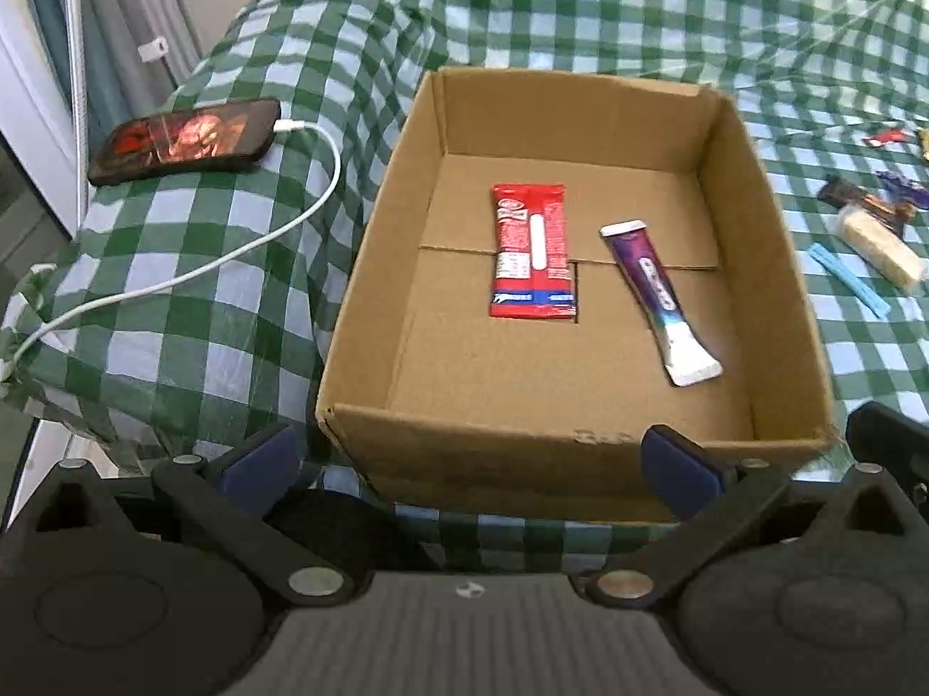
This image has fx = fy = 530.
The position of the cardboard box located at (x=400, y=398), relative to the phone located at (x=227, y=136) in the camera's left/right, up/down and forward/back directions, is 12.6 cm right, 18.6 cm down and 2.6 cm forward.
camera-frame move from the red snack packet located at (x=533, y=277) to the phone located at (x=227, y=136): 22.3 cm left, 10.0 cm up and 7.1 cm back
